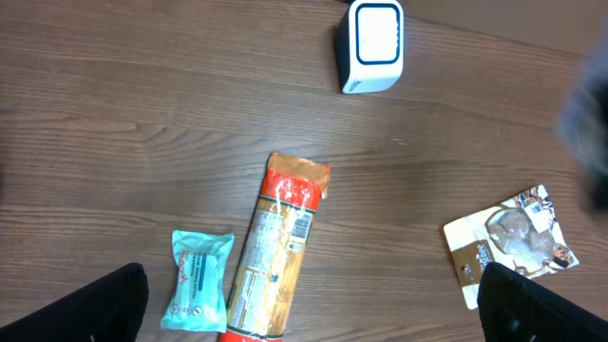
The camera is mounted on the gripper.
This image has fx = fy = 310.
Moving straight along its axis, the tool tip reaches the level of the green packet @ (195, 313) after 20.8 centimeters.
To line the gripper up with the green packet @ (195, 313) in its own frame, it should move 14.6 centimeters to the left and 27.2 centimeters down.
